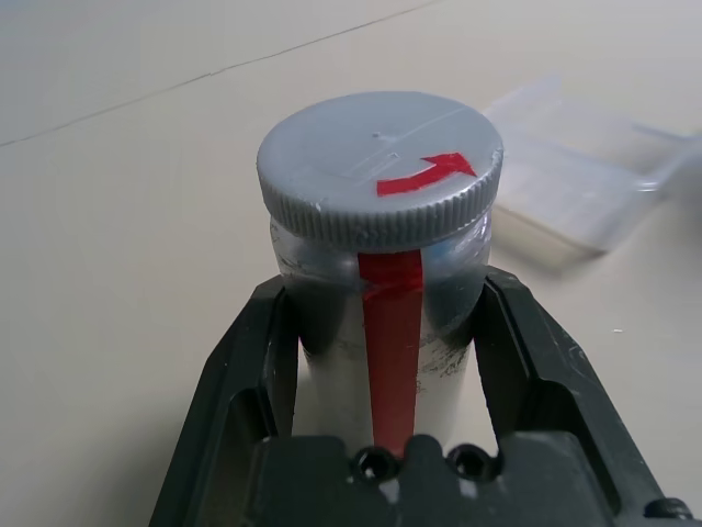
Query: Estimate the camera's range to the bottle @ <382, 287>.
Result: The estimated depth of the bottle @ <382, 287> from the camera is 8.1 cm.
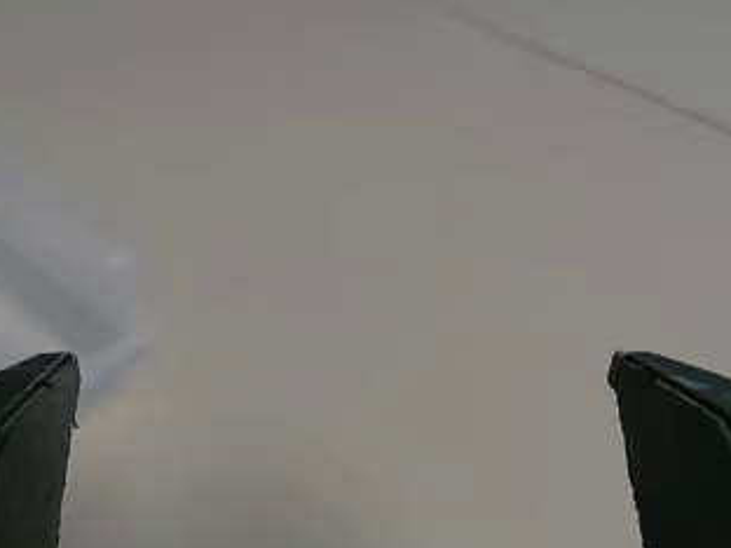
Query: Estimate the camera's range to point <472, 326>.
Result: The estimated depth of point <472, 326> from the camera is 29.7 cm.
